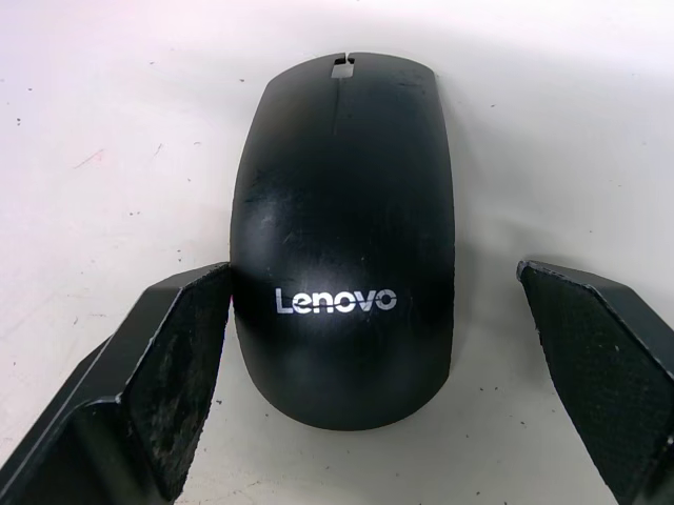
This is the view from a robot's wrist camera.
the spot at (x=320, y=176) distance from viewpoint ... 99 mm.
distance between the cover at (x=342, y=242) and the spot at (x=170, y=153) ... 82 mm.
the cover at (x=342, y=242) depth (from camera) ... 92 mm.
